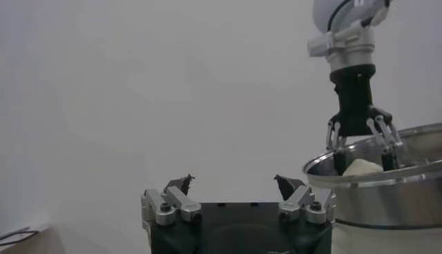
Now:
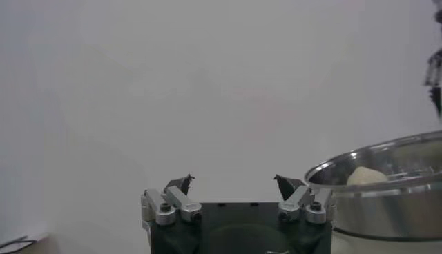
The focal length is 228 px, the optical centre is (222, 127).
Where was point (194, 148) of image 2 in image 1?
[193, 140]
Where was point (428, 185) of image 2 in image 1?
[423, 175]
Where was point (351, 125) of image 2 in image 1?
hidden
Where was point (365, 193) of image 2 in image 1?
[362, 183]
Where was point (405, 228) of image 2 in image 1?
[399, 216]
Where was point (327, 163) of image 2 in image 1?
[325, 156]
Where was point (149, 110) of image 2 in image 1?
[148, 103]
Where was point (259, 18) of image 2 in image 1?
[258, 11]
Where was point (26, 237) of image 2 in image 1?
[28, 228]
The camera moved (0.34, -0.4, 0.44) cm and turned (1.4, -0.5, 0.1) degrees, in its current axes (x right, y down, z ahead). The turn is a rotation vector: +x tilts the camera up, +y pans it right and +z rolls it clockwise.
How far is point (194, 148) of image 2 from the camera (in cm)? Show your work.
Same point in image 1: (193, 140)
Lens distortion: small
With the camera's turn undone = (193, 140) rotated by (-1.4, 0.5, -0.1) degrees = (195, 146)
Shift in y = 146 - 148 = -2 px, too small to triangulate
Depth ≈ 65.4 cm
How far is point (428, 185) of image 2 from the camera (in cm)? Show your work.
Same point in image 1: (423, 175)
Lens distortion: small
With the camera's turn undone = (423, 175) rotated by (-1.4, 0.5, -0.1) degrees = (428, 181)
Shift in y = 181 - 185 = -4 px, too small to triangulate
Depth ≈ 25.6 cm
